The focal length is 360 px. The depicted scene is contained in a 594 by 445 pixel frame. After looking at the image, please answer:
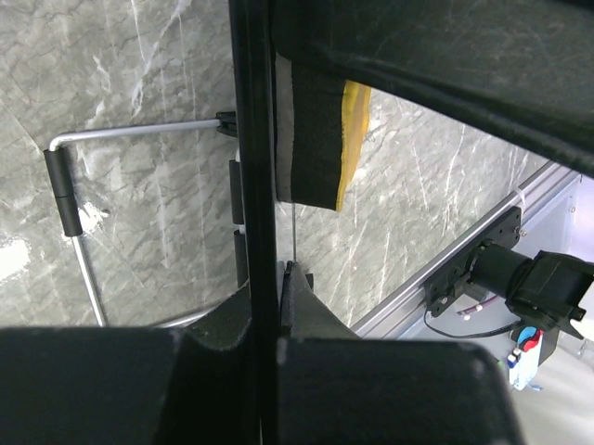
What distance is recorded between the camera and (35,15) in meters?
0.18

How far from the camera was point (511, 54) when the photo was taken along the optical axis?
61mm

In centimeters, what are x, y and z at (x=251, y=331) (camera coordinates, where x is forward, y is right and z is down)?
(7.9, -1.0, 2.3)

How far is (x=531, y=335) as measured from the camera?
2.345 ft

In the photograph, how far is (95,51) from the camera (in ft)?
0.66

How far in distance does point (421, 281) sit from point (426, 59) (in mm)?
429

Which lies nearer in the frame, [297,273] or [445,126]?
[297,273]

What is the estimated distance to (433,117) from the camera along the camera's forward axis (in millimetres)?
369

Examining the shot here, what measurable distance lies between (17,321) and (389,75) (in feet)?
0.87

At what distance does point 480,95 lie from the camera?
6.5 centimetres

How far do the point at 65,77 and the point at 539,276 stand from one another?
48.4cm

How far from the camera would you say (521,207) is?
0.53m

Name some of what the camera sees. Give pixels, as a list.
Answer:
- wire stand [70, 205]

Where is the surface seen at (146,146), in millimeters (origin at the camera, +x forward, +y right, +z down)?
(232, -96, -51)

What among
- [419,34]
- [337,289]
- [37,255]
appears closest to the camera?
[419,34]

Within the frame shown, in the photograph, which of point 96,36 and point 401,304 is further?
point 401,304

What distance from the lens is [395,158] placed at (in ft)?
1.18

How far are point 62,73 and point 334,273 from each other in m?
0.27
